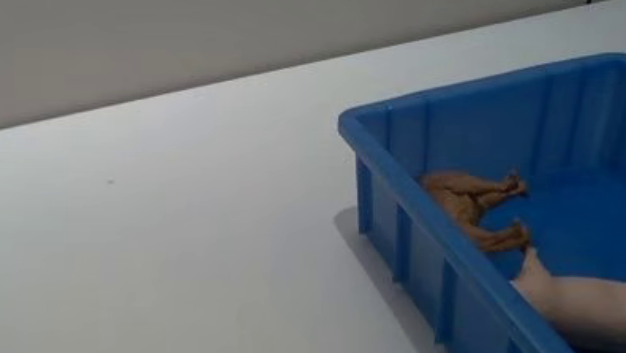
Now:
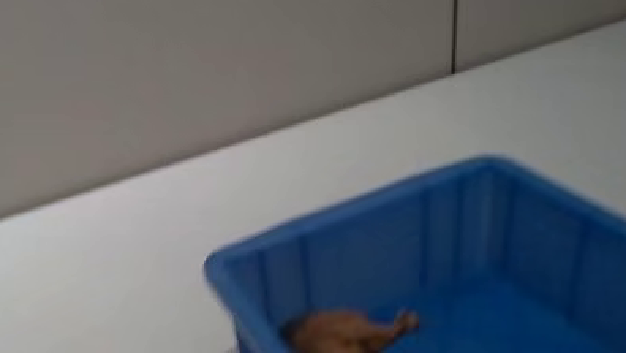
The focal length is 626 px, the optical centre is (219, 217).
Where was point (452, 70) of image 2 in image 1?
[589, 0]
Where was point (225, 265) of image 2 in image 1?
[357, 119]
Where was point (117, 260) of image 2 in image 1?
[246, 134]
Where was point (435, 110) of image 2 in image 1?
[564, 34]
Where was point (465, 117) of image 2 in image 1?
[595, 42]
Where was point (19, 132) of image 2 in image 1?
[166, 17]
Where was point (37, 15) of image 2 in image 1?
out of view
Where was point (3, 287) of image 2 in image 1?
[145, 146]
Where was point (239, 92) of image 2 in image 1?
[369, 1]
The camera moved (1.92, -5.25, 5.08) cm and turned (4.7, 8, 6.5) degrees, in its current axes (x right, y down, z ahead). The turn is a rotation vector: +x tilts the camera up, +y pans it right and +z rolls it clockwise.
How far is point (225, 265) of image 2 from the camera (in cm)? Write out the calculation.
Match in image 1: (357, 119)
Lens distortion: small
Corrected for the turn = (357, 119) rotated by (-4.7, -8, -6.5) degrees = (258, 163)
Parallax in y = 163 - 265 = -102 px
Pixels from centre = 163 - 217 = -54 px
Depth = (focal length * move down - pixels from centre * move ahead) / parallax = (626 * (-5.25) - (-54) * 5.08) / (-102) = (-3286.5 - (-274.32)) / (-102) = -3012.18 / (-102) = 29.5 cm
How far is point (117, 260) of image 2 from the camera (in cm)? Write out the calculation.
Match in image 1: (246, 134)
Lens distortion: small
Corrected for the turn = (246, 134) rotated by (-4.7, -8, -6.5) degrees = (152, 188)
Parallax in y = 188 - 260 = -72 px
Pixels from centre = 188 - 217 = -29 px
Depth = (focal length * move down - pixels from centre * move ahead) / parallax = (626 * (-5.25) - (-29) * 5.08) / (-72) = (-3286.5 - (-147.32)) / (-72) = -3139.18 / (-72) = 43.6 cm
